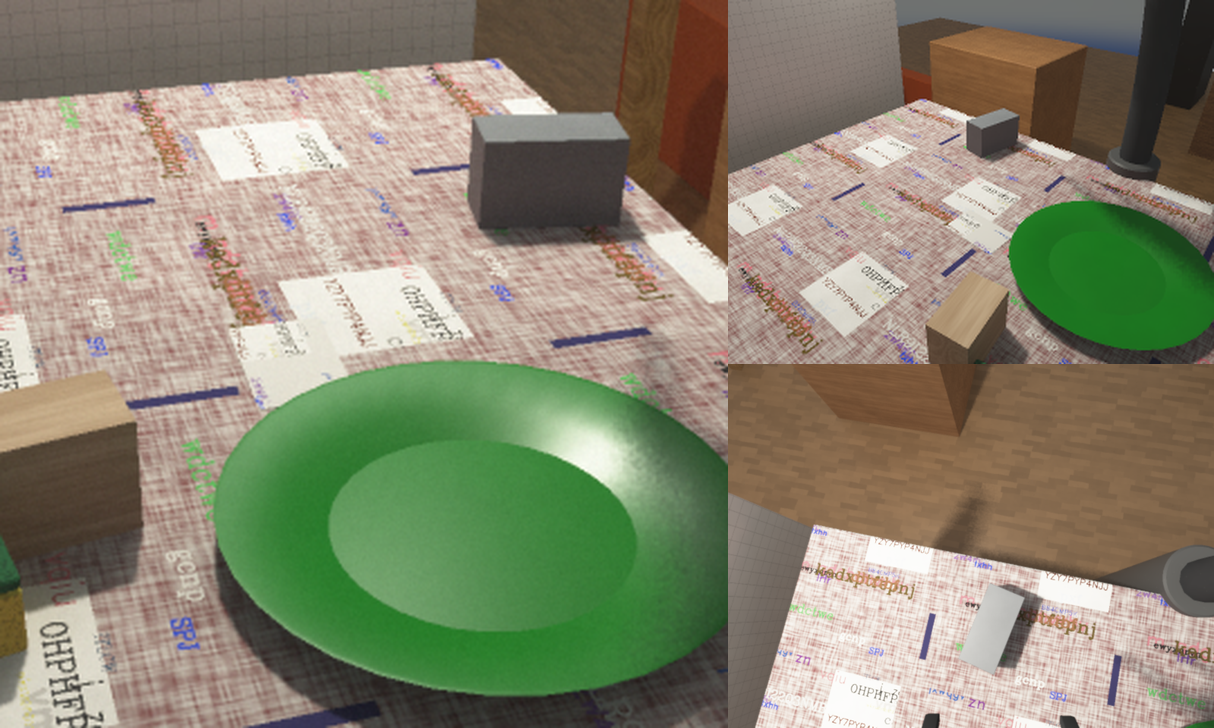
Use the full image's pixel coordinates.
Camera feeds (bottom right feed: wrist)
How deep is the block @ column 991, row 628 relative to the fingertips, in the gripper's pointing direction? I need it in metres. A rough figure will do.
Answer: The block @ column 991, row 628 is 0.25 metres ahead.
